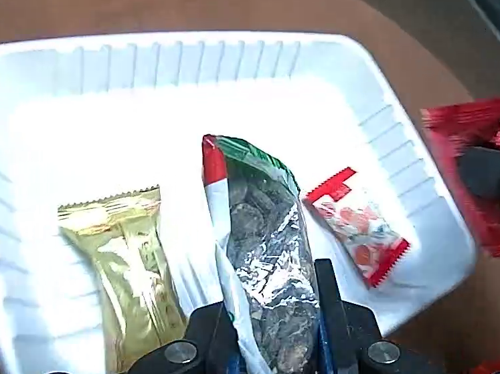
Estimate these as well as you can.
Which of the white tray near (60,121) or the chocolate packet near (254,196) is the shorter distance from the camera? the chocolate packet
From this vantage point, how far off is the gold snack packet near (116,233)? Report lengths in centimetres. 20.0 centimetres
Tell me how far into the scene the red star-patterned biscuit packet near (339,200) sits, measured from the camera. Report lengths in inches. 11.1 inches
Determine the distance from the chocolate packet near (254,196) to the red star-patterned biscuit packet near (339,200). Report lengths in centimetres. 18.5 centimetres
